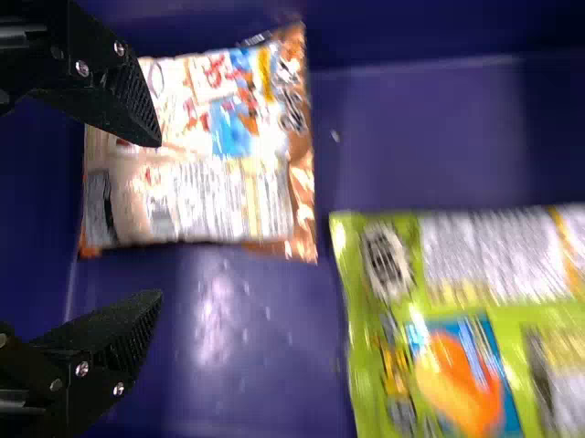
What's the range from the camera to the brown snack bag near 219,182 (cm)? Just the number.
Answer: 26.5
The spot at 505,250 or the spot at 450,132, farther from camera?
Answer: spot at 450,132
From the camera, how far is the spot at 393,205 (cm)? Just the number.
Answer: 28.1
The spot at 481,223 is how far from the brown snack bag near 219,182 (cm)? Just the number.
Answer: 18.1
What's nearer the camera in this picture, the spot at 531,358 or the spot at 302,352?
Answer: spot at 531,358
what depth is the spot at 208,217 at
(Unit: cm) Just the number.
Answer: 26.9
